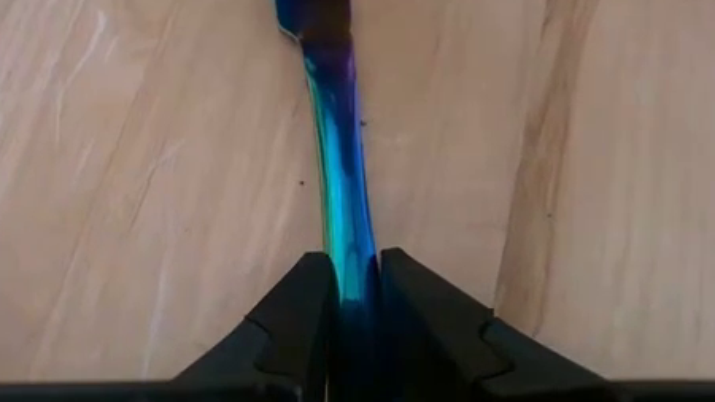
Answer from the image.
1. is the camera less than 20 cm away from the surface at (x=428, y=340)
Yes
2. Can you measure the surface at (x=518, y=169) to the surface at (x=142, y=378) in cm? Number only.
8.8
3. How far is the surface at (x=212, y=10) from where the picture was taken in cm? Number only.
12.2
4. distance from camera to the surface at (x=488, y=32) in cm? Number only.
12.0
